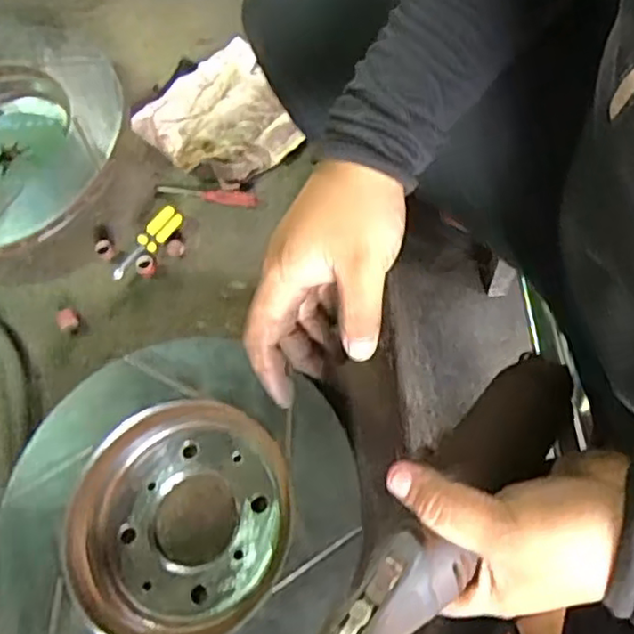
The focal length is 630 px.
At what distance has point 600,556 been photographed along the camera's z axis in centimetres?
26.3

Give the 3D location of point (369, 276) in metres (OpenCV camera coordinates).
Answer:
(0.026, -0.021, 0.304)

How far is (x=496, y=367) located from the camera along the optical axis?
0.763m

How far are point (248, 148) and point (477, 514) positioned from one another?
43.8cm

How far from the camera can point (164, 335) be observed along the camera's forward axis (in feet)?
1.925

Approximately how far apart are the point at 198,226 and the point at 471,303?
367 mm

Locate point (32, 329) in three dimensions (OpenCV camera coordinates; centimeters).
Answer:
(-24.9, 0.4, 59.8)

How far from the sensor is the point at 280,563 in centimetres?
47.0

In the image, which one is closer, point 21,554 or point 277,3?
point 277,3

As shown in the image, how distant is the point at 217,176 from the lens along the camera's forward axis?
60.7 cm

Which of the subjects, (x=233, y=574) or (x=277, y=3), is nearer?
(x=277, y=3)

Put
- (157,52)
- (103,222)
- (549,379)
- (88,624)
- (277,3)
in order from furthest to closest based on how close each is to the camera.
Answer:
(157,52) > (103,222) > (88,624) > (277,3) > (549,379)

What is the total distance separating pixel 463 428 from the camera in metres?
0.341

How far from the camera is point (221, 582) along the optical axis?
1.670 ft

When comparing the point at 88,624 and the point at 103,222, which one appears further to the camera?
the point at 103,222

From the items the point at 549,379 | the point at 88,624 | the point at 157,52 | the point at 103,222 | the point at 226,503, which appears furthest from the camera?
the point at 157,52

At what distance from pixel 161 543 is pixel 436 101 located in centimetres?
39.4

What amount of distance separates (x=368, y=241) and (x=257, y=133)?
35.6cm

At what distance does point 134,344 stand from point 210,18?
0.392m

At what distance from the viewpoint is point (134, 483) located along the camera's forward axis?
541 millimetres

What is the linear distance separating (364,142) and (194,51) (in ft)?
1.528

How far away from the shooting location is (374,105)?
0.298 m

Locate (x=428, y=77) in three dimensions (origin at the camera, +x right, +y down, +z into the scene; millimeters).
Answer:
(57, -122, 299)
